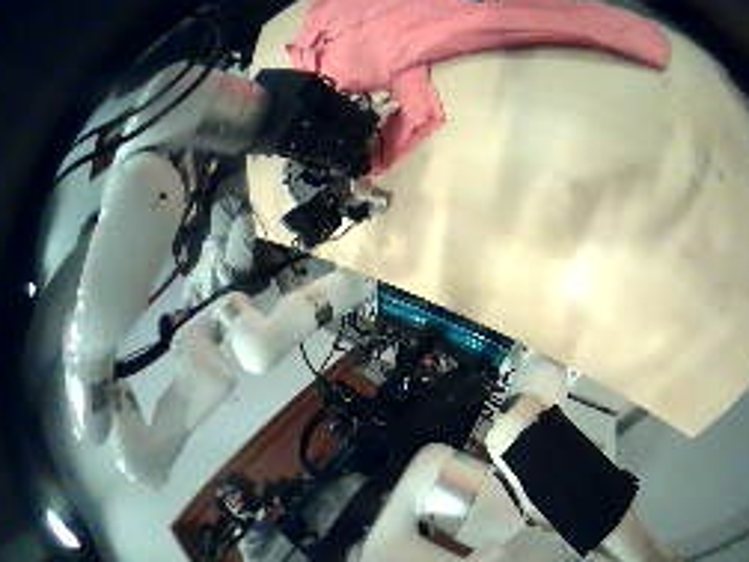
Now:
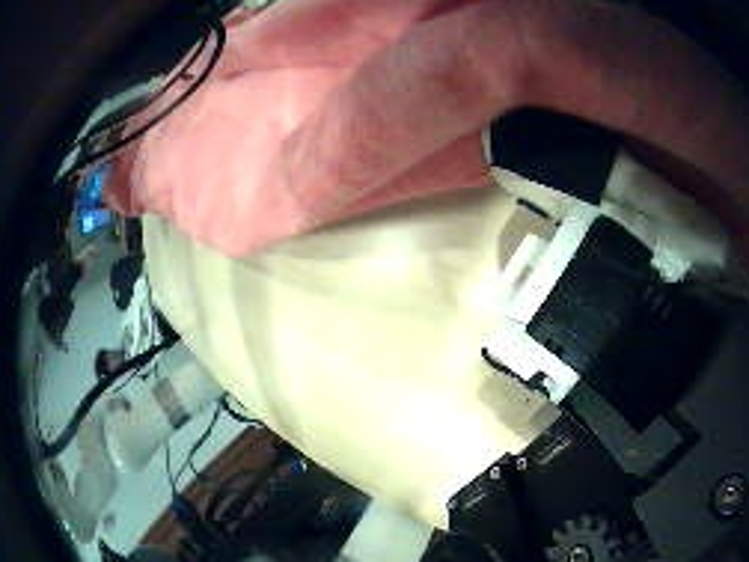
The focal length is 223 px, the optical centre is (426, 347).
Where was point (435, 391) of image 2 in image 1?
[618, 232]
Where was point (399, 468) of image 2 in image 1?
[580, 298]
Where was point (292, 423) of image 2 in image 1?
[487, 284]
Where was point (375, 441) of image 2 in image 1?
[571, 275]
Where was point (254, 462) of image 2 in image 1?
[326, 403]
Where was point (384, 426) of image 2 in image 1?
[583, 260]
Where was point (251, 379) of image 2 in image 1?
[453, 252]
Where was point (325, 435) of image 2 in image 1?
[523, 284]
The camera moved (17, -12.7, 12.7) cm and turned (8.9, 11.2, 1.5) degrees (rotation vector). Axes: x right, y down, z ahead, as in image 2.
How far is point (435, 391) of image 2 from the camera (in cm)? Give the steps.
Same point in image 1: (618, 232)
Lens distortion: too large to triangulate
Depth by eye ≈ 11.6 cm
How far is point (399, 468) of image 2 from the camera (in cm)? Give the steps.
Same point in image 1: (580, 298)
Lens distortion: too large to triangulate
Depth by eye ≈ 17.2 cm
